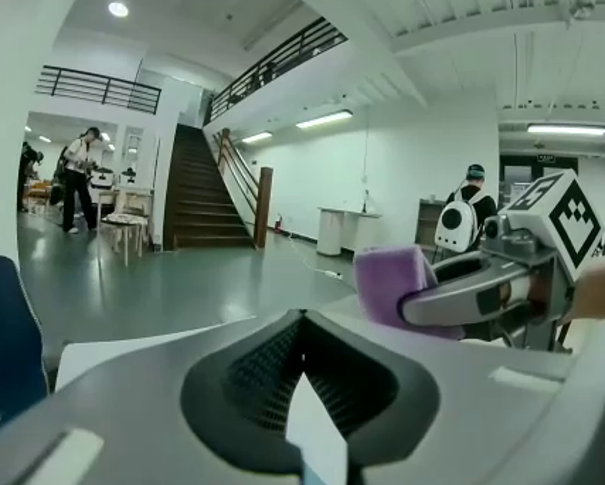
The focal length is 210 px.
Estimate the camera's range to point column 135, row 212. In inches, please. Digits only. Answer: 93.7
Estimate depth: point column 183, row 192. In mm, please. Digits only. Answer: 3305
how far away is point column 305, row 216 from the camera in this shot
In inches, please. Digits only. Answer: 163.8
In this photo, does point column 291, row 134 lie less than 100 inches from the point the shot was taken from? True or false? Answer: False.
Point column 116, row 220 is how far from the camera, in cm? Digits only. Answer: 160.4
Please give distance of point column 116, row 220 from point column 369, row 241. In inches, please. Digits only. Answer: 113.7
